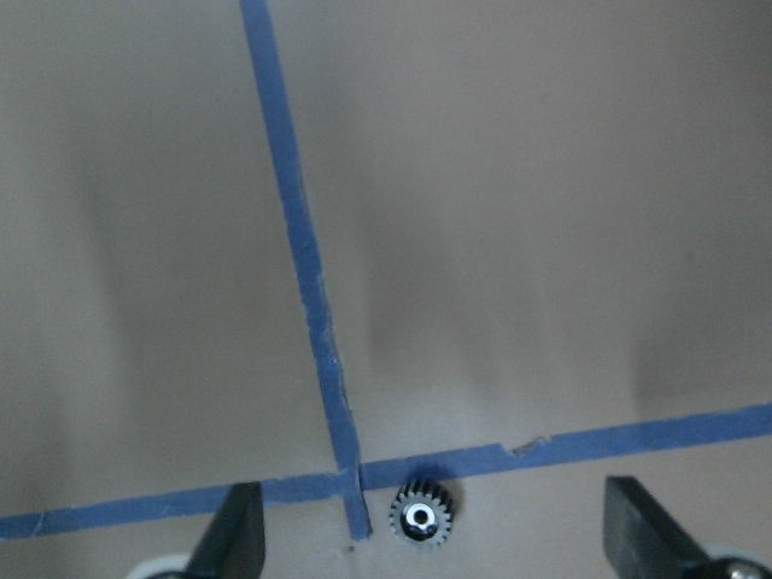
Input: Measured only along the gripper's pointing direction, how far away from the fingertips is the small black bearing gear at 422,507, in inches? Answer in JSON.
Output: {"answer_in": 2.2}
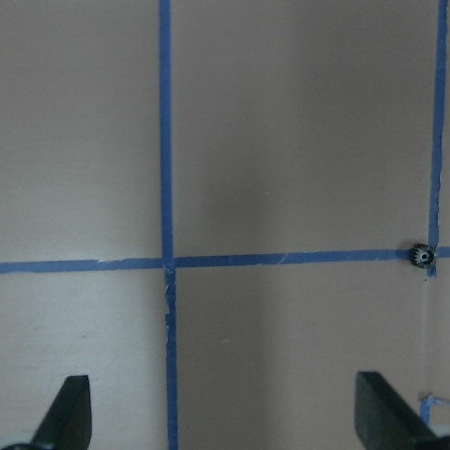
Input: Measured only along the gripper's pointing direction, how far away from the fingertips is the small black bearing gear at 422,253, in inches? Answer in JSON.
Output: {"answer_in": 9.4}
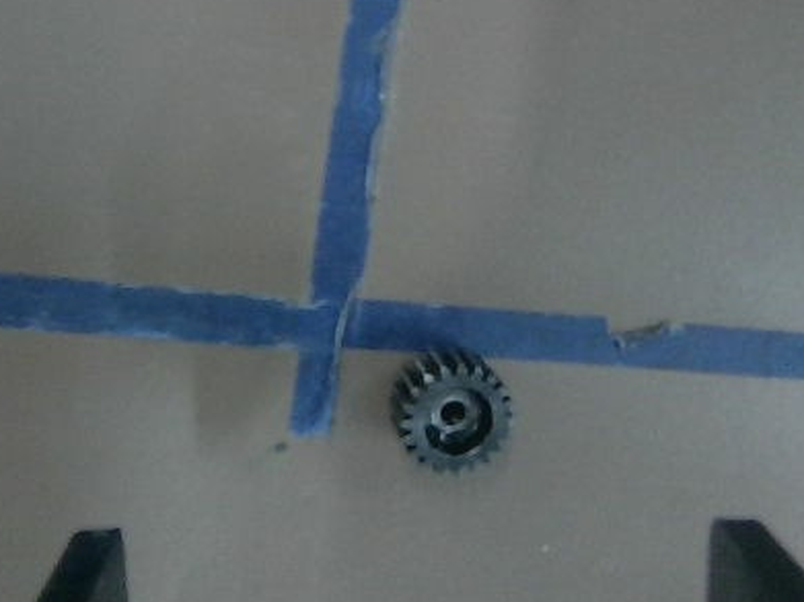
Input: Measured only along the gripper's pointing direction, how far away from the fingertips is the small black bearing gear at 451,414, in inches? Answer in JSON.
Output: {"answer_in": 0.9}
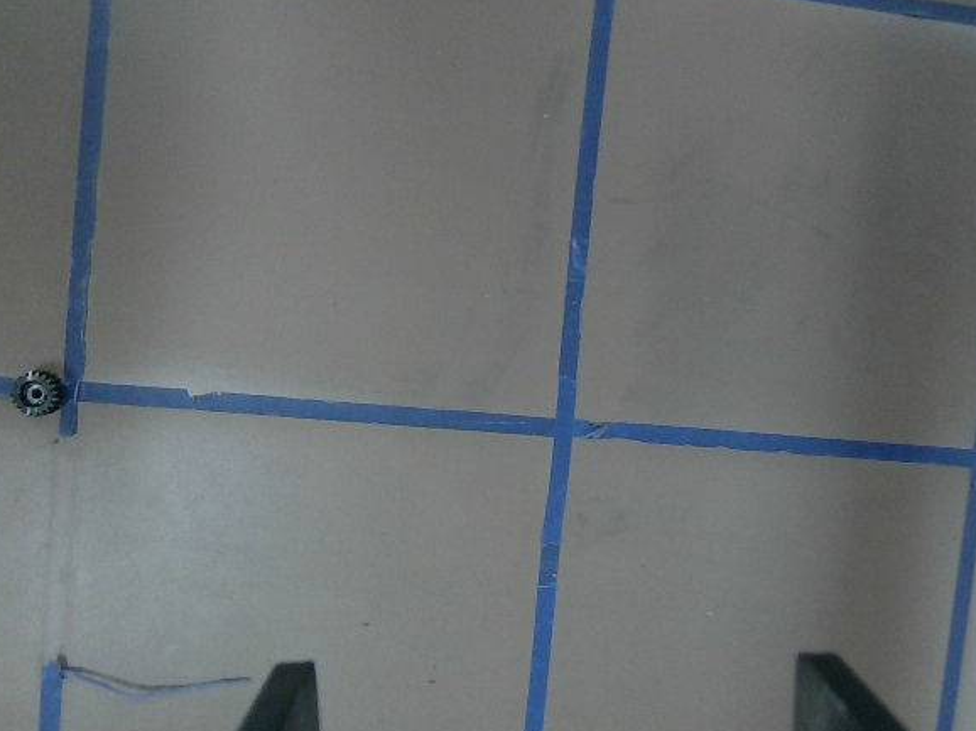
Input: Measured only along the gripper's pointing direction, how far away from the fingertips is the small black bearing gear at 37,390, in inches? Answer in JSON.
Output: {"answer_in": 8.9}
